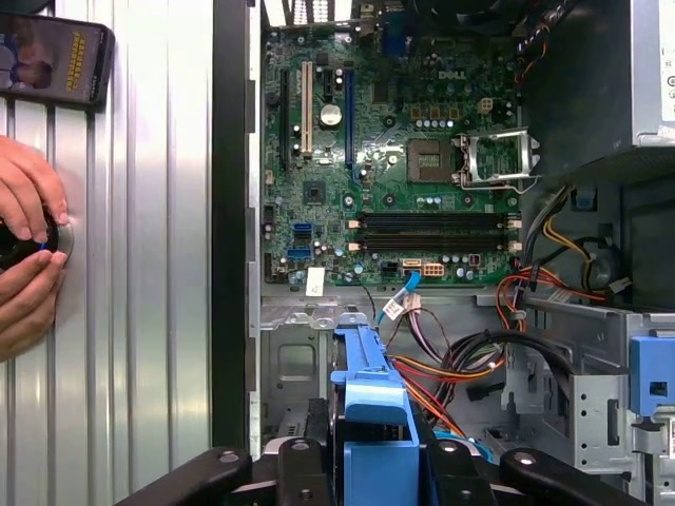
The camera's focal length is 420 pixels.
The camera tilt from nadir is 1°.
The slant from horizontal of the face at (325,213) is 2°.
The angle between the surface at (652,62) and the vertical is 89°.
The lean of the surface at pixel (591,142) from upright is 0°.
